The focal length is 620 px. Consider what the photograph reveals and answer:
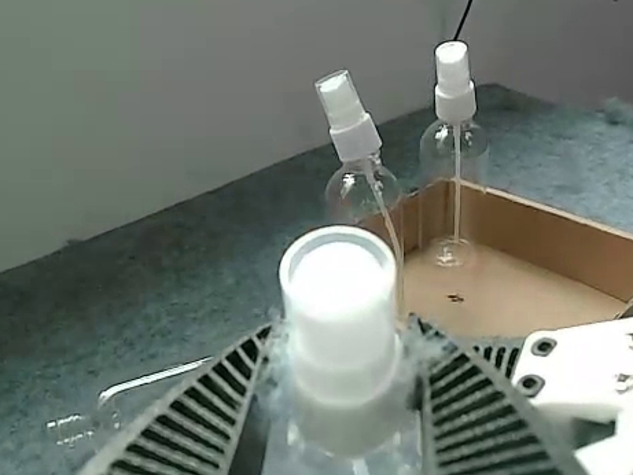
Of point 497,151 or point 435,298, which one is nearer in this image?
point 435,298

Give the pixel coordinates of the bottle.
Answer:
(330, 472)

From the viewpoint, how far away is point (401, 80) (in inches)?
31.14

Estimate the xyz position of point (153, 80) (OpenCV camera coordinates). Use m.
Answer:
(-0.154, -0.148, 0.586)

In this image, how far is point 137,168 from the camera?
0.611 meters

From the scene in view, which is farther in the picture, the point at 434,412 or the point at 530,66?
the point at 530,66

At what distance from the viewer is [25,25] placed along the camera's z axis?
0.495 metres

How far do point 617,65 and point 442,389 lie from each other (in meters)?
1.164

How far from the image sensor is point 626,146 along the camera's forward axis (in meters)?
0.703

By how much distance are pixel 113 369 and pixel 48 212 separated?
208mm

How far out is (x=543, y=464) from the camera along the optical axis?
0.281ft

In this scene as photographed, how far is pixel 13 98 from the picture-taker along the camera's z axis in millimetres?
510

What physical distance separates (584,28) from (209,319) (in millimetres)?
824

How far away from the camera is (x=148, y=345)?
0.454 metres

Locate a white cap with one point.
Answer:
(342, 288)

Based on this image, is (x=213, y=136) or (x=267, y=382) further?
(x=213, y=136)

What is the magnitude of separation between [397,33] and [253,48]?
207mm

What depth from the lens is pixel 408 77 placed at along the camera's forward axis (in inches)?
31.32

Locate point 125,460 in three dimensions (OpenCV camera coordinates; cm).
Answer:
(-2.9, 3.3, 9.3)
